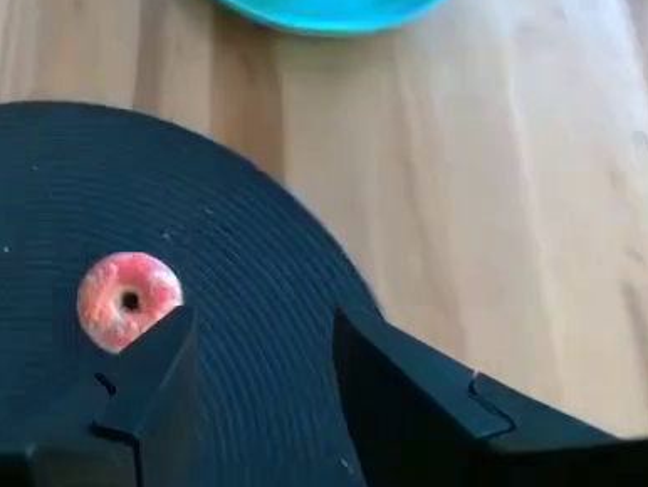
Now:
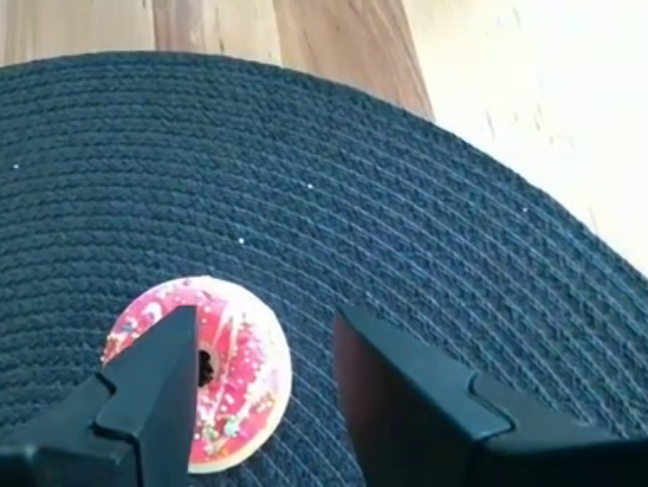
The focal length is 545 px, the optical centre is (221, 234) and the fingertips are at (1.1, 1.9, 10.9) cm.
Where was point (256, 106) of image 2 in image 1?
[188, 158]
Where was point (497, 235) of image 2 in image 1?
[308, 260]
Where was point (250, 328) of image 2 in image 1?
[163, 283]
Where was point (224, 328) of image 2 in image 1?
[148, 281]
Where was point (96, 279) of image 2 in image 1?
[75, 244]
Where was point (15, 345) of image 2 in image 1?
[23, 275]
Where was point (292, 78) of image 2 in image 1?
[213, 146]
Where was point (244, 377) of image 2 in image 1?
[155, 306]
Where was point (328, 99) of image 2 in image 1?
[231, 163]
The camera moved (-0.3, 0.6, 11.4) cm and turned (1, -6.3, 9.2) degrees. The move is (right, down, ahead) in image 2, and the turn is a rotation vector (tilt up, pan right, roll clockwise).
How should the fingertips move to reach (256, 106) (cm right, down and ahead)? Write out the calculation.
Same point in image 1: (188, 158)
Lens distortion: small
With the camera's turn undone = (188, 158) rotated by (-1, 6.3, -9.2) degrees = (237, 169)
Shift in y = 169 - 106 = 63 px
Pixels from centre = 169 - 234 = -65 px
Depth = (focal length * move down - pixels from centre * move ahead) / shift = (545 * 0.6 - (-65) * 11.4) / 63 = (327 - (-741)) / 63 = 1068 / 63 = 17.0 cm
Right of the camera = (x - centre x) * depth / focal length = (256 - 221) * 17.0 / 545 = 1.1 cm
Down from the camera = (y - centre y) * depth / focal length = (106 - 234) * 17.0 / 545 = -4.0 cm
Offset = (right, down, depth) - fingertips = (1.1, -4.0, 17.0) - (1.1, 1.9, 10.9) = (0.0, -5.9, 6.1) cm
Is that point where the fingertips would close? no
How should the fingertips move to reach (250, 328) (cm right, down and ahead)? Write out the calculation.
Same point in image 1: (163, 283)
Lens distortion: small
With the camera's turn undone = (163, 283) rotated by (-1, 6.3, -9.2) degrees = (232, 296)
Shift in y = 296 - 328 = -32 px
Pixels from centre = 296 - 234 = 62 px
Depth = (focal length * move down - pixels from centre * move ahead) / shift = (545 * 0.6 - 62 * 11.4) / (-32) = (327 - 706.8) / (-32) = -379.8 / (-32) = 11.9 cm
Right of the camera = (x - centre x) * depth / focal length = (250 - 221) * 11.9 / 545 = 0.6 cm
Down from the camera = (y - centre y) * depth / focal length = (328 - 234) * 11.9 / 545 = 2.1 cm
Offset = (right, down, depth) - fingertips = (0.6, 2.1, 11.9) - (1.1, 1.9, 10.9) = (-0.5, 0.2, 1.0) cm
Is that point where the fingertips would close? maybe
